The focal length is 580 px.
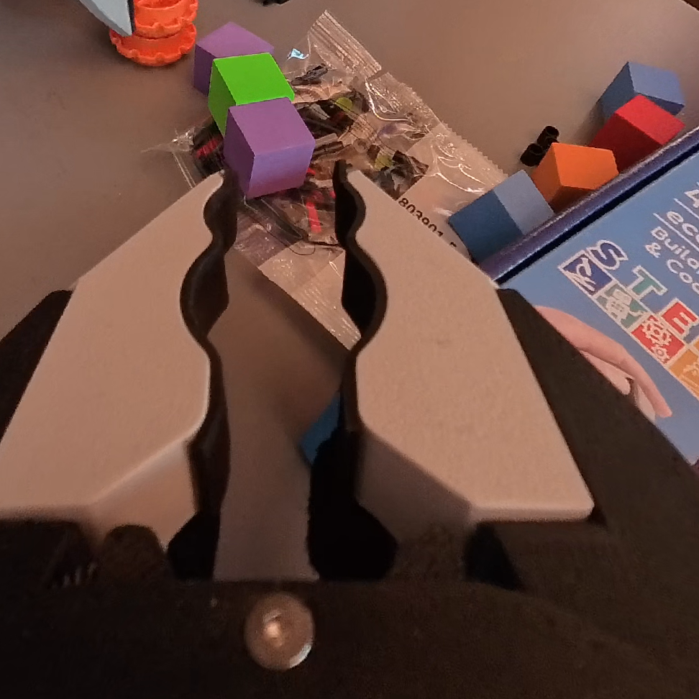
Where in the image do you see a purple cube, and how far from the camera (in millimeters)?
[266, 146], 192 millimeters

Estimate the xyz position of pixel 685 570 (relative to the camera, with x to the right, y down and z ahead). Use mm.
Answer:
(32, 20, 68)

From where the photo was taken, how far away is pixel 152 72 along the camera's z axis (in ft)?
0.794

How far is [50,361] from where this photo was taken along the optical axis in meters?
0.078

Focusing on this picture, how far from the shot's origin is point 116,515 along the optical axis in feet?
0.218

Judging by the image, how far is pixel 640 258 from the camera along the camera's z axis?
0.181 m

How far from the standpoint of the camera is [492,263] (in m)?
0.170

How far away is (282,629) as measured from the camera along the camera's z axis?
5.8 centimetres

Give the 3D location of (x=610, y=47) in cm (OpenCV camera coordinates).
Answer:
(15.3, -18.1, 33.1)

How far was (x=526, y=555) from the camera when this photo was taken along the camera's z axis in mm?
67

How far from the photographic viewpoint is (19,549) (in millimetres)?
61
